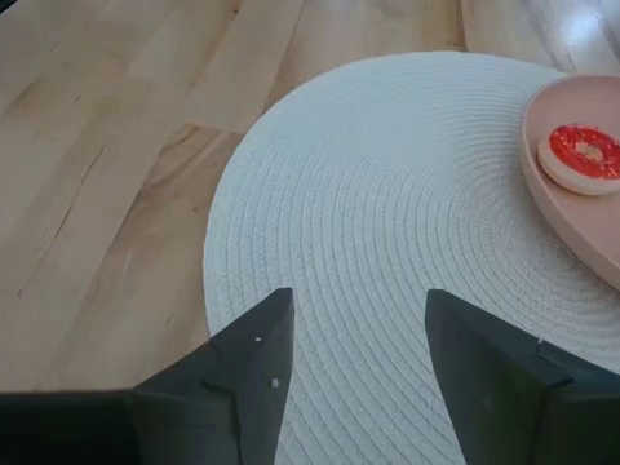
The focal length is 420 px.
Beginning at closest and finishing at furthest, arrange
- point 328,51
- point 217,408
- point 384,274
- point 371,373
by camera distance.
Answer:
point 217,408 < point 371,373 < point 384,274 < point 328,51

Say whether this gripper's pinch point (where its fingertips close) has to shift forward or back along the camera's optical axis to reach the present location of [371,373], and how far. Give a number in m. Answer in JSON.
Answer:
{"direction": "forward", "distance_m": 0.058}

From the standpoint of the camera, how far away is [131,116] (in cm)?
24.4

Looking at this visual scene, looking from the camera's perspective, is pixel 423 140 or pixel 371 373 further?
pixel 423 140

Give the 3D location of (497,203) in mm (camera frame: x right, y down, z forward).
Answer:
(105, -16, 231)

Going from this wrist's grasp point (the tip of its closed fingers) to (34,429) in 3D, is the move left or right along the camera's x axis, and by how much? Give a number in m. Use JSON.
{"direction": "left", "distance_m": 0.038}

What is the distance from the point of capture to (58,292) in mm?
178

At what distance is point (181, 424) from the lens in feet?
0.128

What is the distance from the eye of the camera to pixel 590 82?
270mm

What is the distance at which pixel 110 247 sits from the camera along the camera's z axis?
19.2cm

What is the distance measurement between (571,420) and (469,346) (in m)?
0.028

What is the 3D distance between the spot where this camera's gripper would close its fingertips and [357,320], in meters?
0.074

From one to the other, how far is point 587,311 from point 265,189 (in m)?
0.169

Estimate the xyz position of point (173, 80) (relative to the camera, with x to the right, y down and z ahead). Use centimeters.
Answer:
(-8.5, -9.5, 26.8)

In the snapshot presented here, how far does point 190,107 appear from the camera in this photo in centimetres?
25.4

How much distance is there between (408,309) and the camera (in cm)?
18.5

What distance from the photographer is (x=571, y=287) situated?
20.2 centimetres

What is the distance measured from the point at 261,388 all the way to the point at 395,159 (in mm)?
195

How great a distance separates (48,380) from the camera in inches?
6.25

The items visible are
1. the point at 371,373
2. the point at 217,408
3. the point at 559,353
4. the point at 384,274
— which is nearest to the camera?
the point at 217,408

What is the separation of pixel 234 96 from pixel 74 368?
0.579 ft

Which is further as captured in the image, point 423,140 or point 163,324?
point 423,140

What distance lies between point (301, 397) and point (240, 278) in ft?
0.189

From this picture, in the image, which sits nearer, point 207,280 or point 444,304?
point 444,304

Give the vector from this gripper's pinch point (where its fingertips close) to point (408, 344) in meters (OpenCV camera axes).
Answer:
(0.027, 0.028, 0.067)

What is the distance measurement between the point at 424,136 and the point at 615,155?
0.107 m

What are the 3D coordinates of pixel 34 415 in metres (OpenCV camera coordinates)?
(-0.023, 0.015, 0.035)
